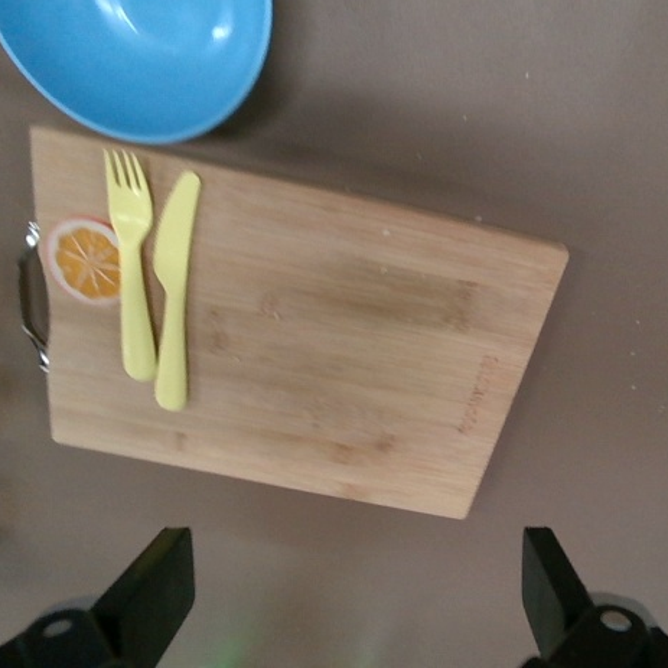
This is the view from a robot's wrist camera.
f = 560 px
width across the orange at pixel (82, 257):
47 millimeters
